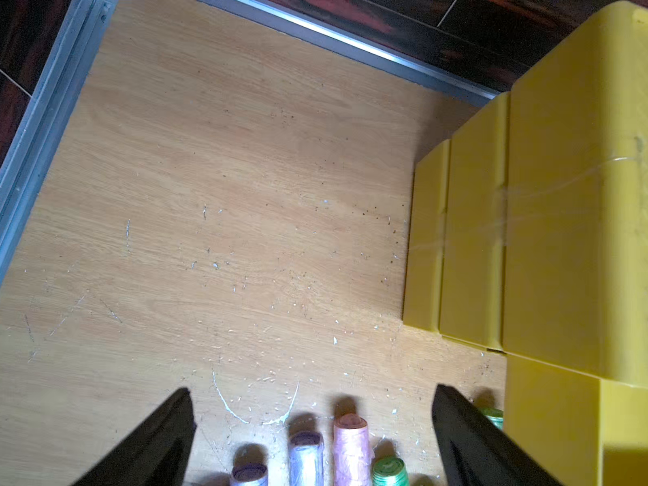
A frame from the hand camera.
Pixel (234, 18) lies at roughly thirty-seven centimetres from the camera.
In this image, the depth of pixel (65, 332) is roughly twenty-seven centimetres.
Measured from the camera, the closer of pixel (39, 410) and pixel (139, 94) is pixel (39, 410).
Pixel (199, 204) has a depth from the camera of thirty-two centimetres.
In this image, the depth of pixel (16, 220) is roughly twenty-eight centimetres.
